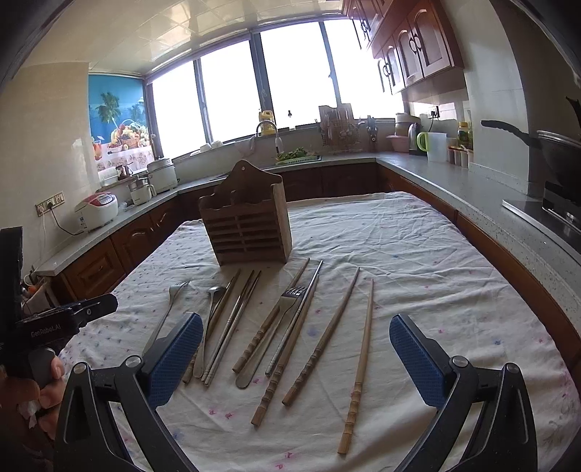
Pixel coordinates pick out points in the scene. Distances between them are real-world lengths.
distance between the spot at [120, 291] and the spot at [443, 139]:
139.7 centimetres
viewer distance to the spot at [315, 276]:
34.0 centimetres
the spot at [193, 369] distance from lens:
21.1 centimetres
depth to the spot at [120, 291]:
39.0 centimetres
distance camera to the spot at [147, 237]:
117.8 centimetres
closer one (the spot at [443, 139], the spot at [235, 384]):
The spot at [235, 384]
